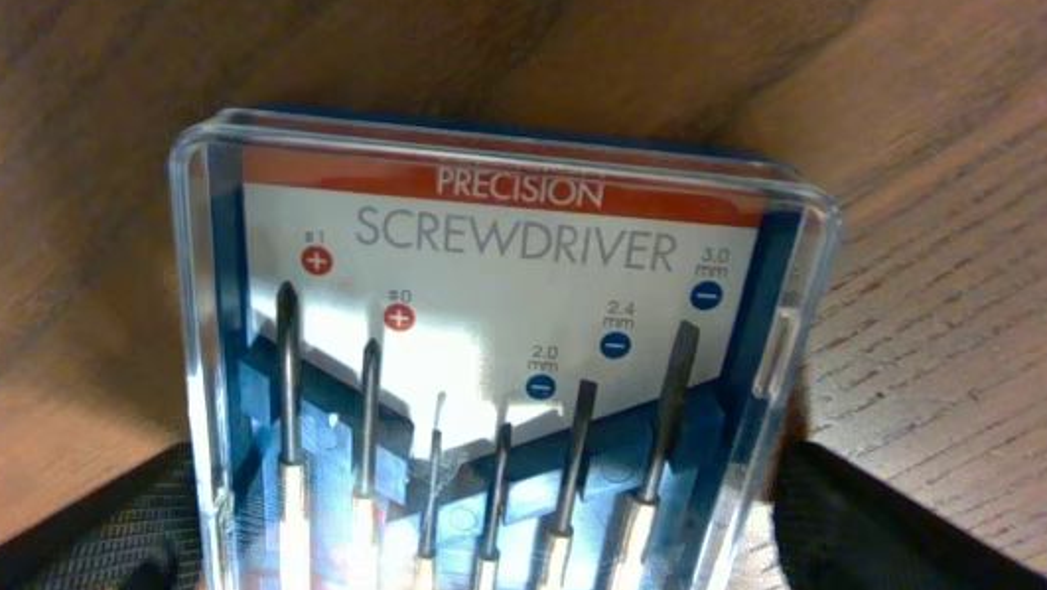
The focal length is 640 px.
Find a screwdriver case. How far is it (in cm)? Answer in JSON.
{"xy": [525, 257], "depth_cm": 8.0}
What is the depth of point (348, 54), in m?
0.078
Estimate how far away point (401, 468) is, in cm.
9.2
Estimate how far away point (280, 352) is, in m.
0.084
